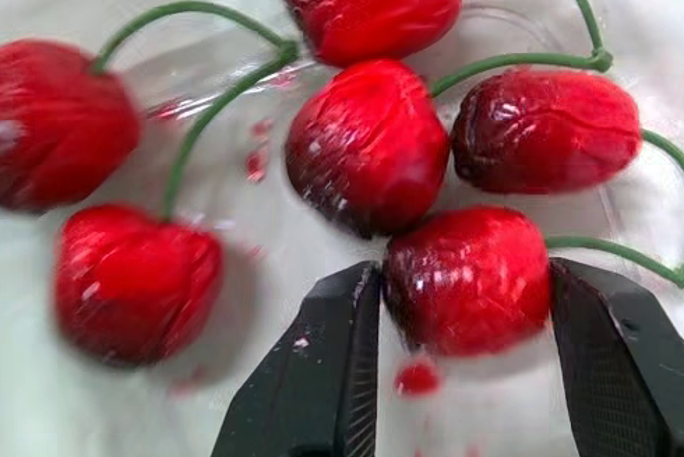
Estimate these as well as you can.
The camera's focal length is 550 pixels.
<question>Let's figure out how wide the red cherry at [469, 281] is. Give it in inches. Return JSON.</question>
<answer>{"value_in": 1.1}</answer>
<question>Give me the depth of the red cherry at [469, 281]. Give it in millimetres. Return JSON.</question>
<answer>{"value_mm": 88}</answer>
